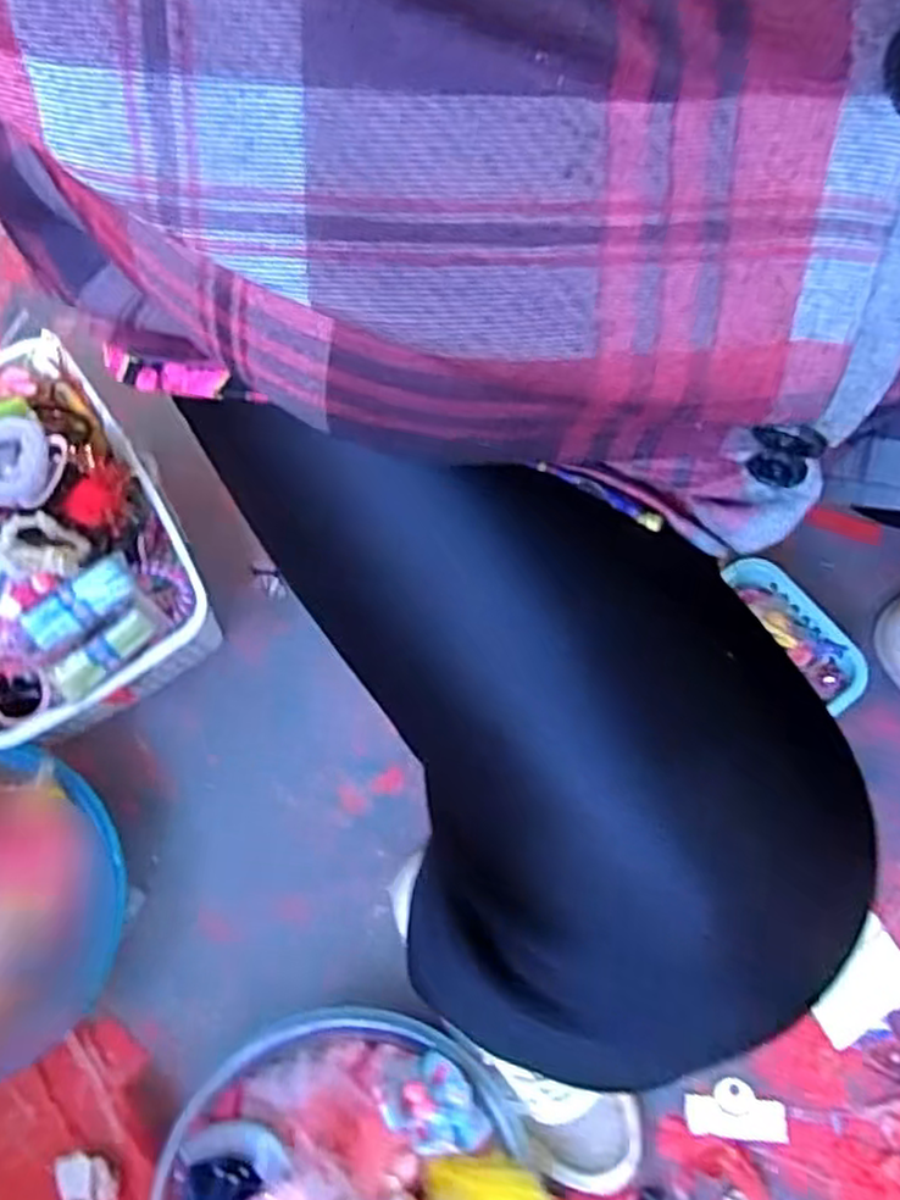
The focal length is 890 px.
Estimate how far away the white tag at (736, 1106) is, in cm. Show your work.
Opposite edges: (684, 1108), (786, 1111)
Physical size ≈ 7.0 cm
Apparent size = √((786 − 684)² + (1111 − 1108)²) = 102 px
Depth = focal length × physical size / apparent size = 890 × 7.0 / 102 = 61.1 cm
